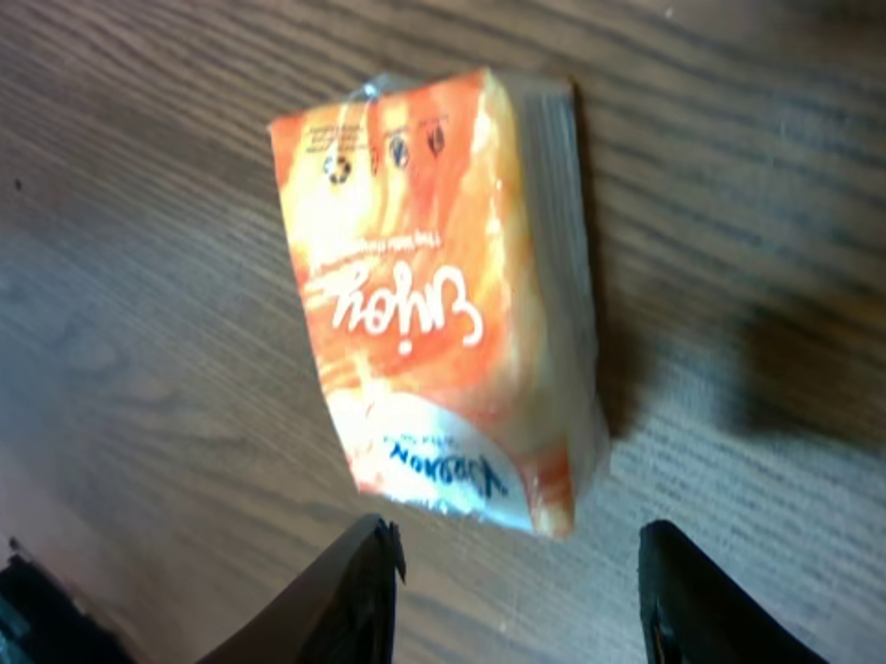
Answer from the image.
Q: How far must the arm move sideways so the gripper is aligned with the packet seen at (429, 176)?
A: Left by 1.5 centimetres.
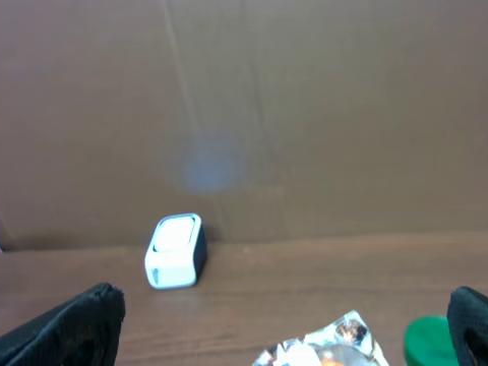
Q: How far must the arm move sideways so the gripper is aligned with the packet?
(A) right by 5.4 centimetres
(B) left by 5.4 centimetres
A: (A) right by 5.4 centimetres
